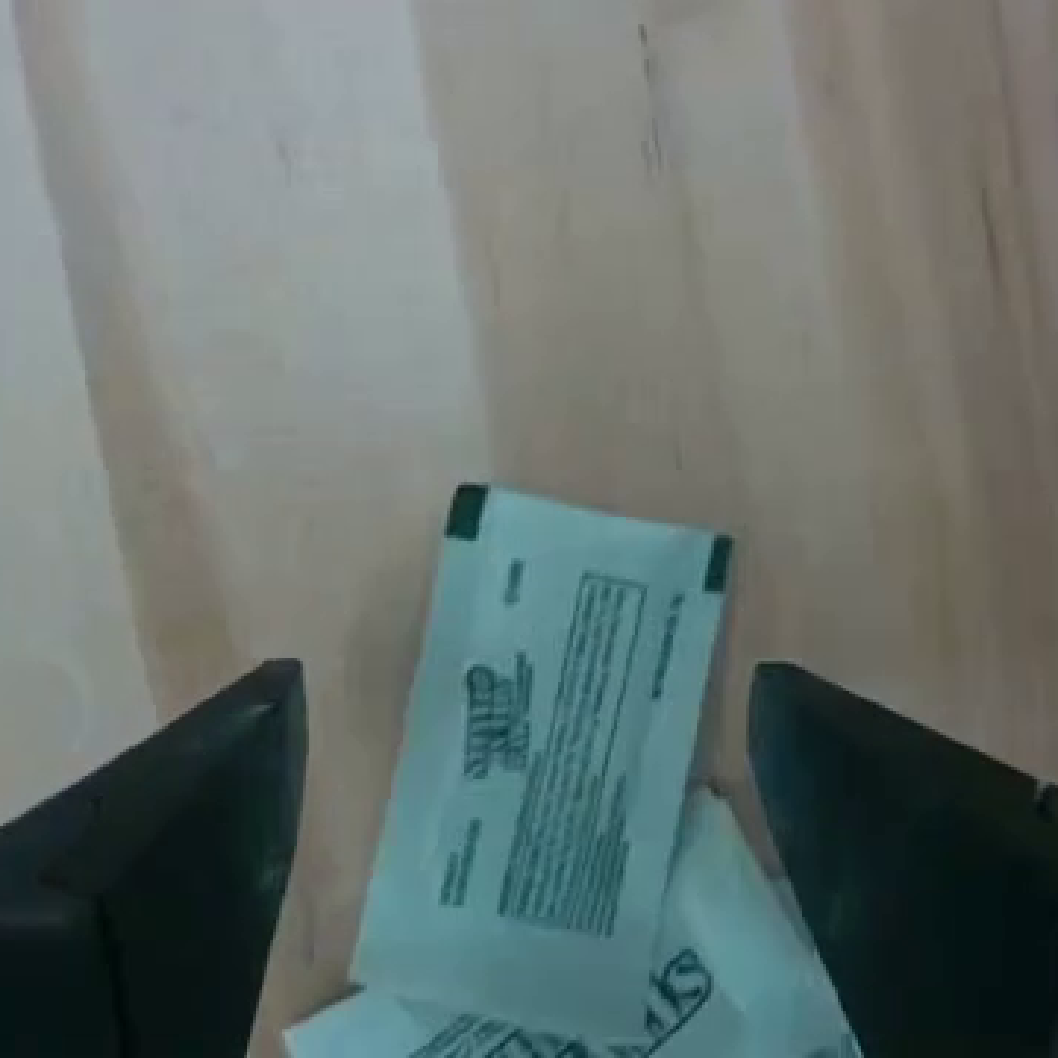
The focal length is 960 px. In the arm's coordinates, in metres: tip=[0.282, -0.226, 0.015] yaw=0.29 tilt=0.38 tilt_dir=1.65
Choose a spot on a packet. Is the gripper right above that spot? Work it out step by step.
Packet: pixel (562, 747)
Where the gripper would land: (525, 697)
Gap right in the image ≈ 0.004 m
Gap up in the image ≈ -0.007 m
Image right, in the arm's axes = (cos(yaw), sin(yaw)) = (cos(0.29), sin(0.29)) = (0.958, 0.286)
Image up, in the arm's axes = (-sin(yaw), cos(yaw)) = (-0.286, 0.958)
Move = gap right · image right + gap up · image up = 0.004 · (0.958, 0.286) + (-0.007) · (-0.286, 0.958) = (0.006, -0.006) m
Goal = tip + move = (0.282, -0.226) + (0.006, -0.006) = (0.288, -0.232) m
Distance to move = √(0.006² + (-0.006)²) = 0.008 m
Lined up (within 0.02 m)? 0.008 < 0.02, so yes
